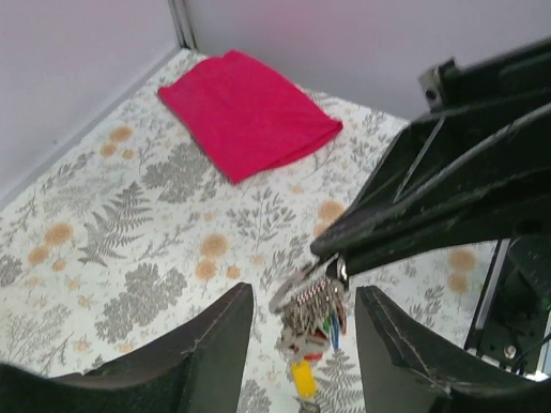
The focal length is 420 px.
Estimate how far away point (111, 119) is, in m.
0.750
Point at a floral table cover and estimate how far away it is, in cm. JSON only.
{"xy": [129, 236], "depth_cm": 61.3}
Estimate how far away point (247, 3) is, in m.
0.767
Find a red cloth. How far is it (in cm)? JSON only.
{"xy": [248, 118], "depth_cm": 72.0}
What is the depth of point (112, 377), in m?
0.066
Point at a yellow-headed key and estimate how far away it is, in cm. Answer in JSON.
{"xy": [301, 370], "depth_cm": 50.3}
